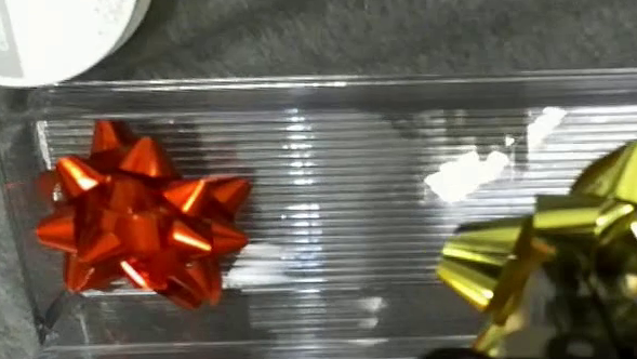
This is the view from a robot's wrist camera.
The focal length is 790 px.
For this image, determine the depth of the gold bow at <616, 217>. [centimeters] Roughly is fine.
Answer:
15 cm.
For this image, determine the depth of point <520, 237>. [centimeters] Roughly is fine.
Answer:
16 cm.
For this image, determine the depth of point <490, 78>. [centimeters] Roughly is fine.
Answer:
26 cm.
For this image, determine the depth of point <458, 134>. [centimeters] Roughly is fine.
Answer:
27 cm.
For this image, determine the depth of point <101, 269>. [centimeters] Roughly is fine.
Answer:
28 cm.
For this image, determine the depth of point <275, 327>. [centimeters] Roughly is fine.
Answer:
30 cm.
